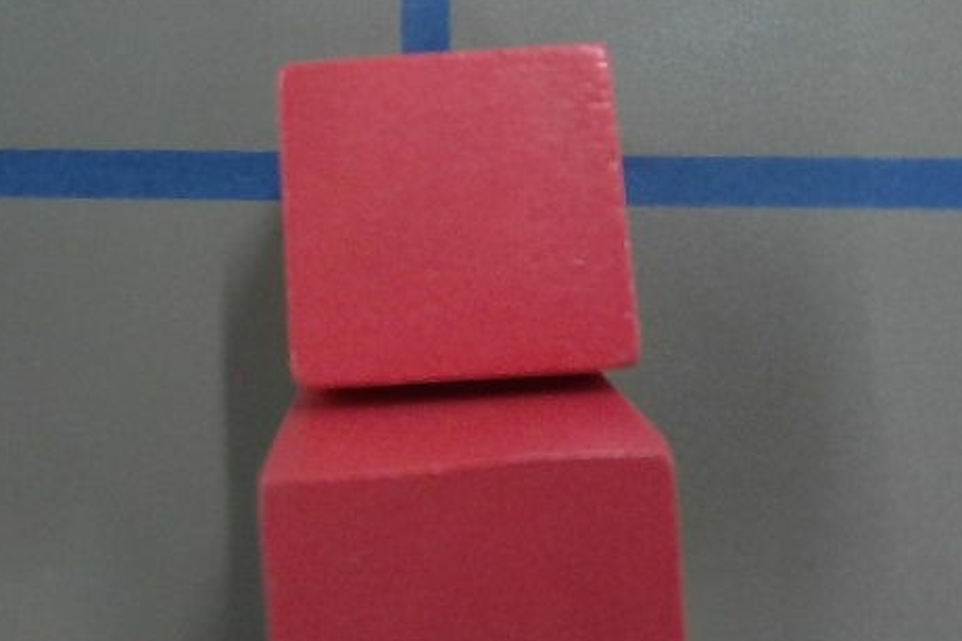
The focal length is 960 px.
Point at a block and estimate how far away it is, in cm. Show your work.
Pixel: (458, 245)
Edge pixels: (285, 226), (624, 206)
Size in pixels = √((624 - 285)² + (226 - 206)²) = 340 px
True size ≈ 5.1 cm
Distance = focal length × true size / size in pixels = 960 × 5.1 / 340 = 14.4 cm
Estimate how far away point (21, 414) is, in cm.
19.3
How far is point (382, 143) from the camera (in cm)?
14.7
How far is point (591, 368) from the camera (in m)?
0.141
